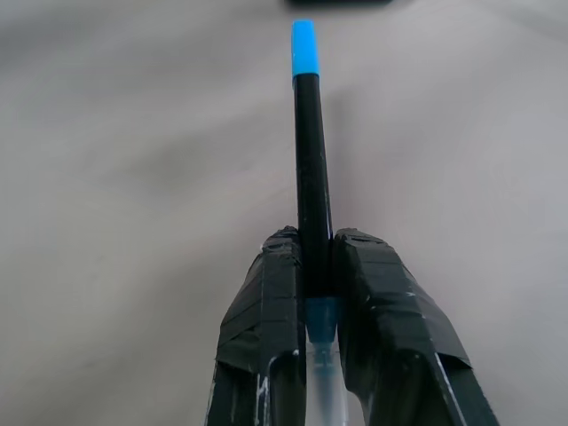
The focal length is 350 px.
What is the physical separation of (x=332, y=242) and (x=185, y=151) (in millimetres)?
88

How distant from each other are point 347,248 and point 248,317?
28mm

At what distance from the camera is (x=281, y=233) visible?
9.2cm

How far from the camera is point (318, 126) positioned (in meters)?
0.101

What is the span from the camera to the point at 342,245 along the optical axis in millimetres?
81

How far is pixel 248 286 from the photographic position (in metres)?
0.070

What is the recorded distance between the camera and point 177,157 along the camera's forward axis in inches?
5.88

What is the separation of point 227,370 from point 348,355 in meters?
0.027

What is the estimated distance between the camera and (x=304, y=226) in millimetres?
91

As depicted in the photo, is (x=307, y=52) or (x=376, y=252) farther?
(x=307, y=52)

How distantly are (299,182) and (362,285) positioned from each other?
39mm

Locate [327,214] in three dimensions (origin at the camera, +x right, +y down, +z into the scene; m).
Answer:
(0.012, 0.000, 0.092)

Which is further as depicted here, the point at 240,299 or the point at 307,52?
the point at 307,52

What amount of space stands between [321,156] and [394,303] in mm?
49

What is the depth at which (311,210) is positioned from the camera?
91 millimetres

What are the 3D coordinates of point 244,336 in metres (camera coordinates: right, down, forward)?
(-0.006, 0.021, 0.059)

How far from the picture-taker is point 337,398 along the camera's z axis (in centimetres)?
8.6

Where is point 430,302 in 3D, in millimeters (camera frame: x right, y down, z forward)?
(28, 16, 63)

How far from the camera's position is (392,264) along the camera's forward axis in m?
0.071

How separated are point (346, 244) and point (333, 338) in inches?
0.97
